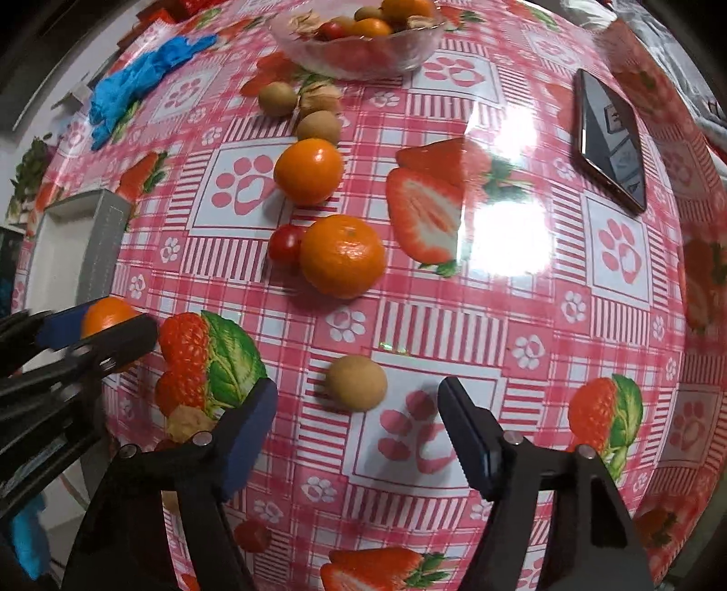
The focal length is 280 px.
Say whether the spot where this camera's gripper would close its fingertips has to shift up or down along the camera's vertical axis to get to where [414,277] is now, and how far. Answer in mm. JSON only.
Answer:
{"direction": "up", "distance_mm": 53}

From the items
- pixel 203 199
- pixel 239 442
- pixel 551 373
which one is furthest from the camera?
pixel 203 199

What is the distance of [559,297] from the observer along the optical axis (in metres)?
0.128

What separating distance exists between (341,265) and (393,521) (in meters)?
0.142

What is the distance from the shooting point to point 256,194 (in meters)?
0.150

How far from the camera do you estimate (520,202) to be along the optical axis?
134 mm

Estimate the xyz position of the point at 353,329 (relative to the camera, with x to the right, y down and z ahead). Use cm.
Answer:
(-0.2, 0.9, 13.8)

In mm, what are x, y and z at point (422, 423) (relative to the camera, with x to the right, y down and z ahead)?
(33, 57, 130)

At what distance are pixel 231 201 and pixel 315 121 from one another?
70mm

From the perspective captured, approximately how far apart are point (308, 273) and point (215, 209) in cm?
8.8

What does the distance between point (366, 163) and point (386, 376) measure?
11.7cm

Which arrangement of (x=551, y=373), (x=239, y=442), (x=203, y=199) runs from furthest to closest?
(x=203, y=199), (x=551, y=373), (x=239, y=442)

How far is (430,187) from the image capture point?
14.0 centimetres

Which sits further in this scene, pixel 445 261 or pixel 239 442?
pixel 445 261

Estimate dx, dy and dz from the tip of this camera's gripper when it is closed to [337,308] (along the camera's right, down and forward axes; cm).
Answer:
(-1.1, -3.7, 1.0)

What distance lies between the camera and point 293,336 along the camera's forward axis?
0.460ft

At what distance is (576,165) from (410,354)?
0.180 metres

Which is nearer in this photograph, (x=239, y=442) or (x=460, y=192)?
(x=239, y=442)

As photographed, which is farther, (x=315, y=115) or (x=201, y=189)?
(x=201, y=189)

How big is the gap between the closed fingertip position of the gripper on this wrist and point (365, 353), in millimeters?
17

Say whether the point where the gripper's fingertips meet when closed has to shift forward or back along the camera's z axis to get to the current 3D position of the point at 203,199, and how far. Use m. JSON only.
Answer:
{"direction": "forward", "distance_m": 0.024}

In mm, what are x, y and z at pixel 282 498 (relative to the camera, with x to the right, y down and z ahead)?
(-44, 110, 133)

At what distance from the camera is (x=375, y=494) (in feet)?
0.421

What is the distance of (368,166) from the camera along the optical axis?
5.69 inches

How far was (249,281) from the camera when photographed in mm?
145

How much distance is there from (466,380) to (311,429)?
83mm

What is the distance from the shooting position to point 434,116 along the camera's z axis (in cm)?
14.4
